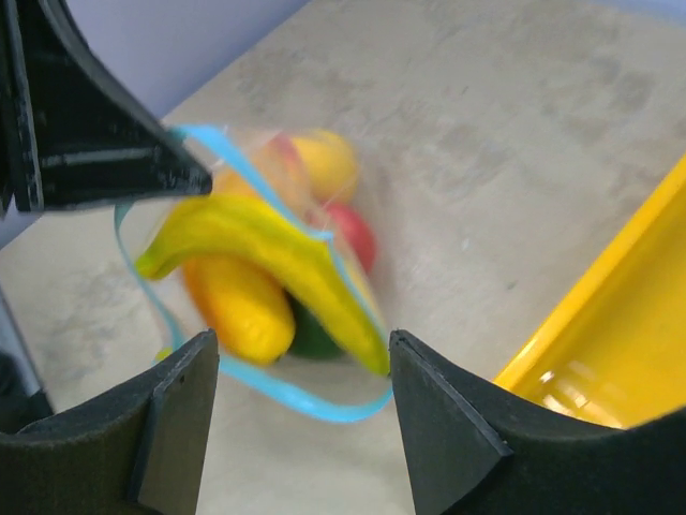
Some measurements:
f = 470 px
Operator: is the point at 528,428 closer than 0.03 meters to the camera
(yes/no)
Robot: no
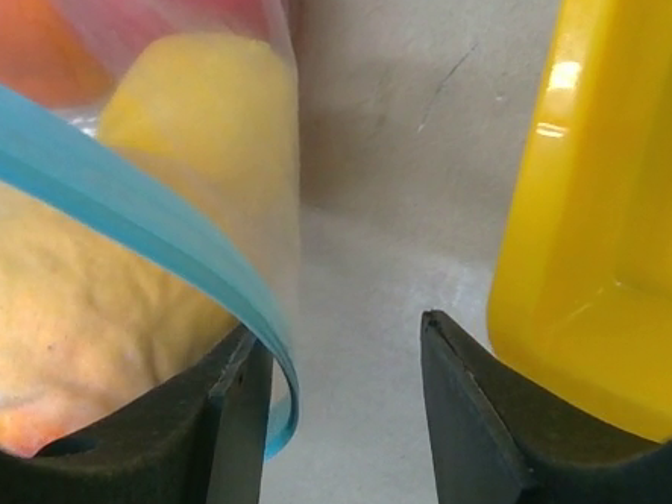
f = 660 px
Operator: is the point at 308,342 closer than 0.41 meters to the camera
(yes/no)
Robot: yes
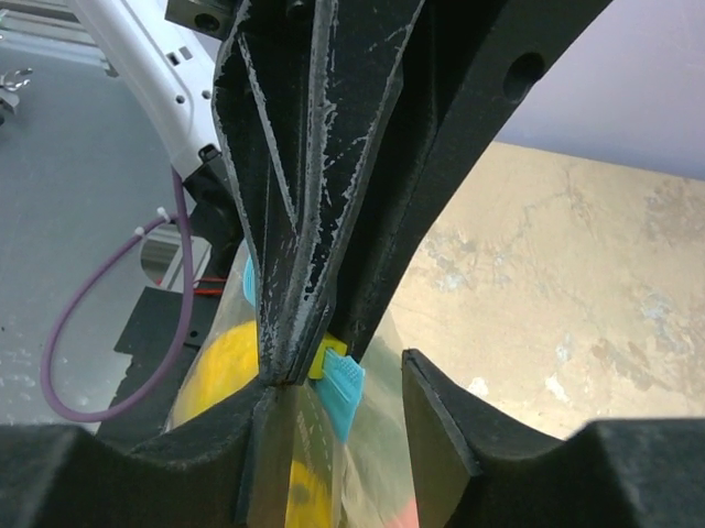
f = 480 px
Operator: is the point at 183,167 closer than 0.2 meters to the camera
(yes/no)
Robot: no
